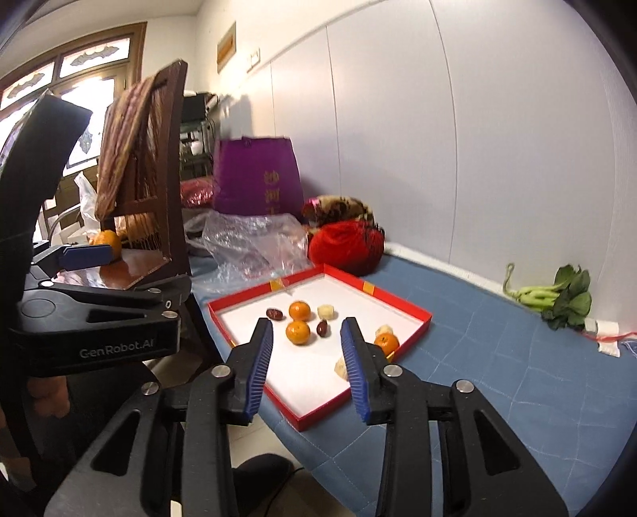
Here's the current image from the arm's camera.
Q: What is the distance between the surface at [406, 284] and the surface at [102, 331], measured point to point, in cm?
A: roughly 50.5 cm
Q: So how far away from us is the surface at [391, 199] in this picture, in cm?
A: The depth is 63.0 cm.
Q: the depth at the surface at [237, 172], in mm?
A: I'd say 602 mm.
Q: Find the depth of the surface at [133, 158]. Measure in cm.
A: The camera is 48.0 cm from the surface at [133, 158].
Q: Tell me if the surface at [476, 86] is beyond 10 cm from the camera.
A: Yep
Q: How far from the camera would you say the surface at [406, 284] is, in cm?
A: Around 48.0 cm.
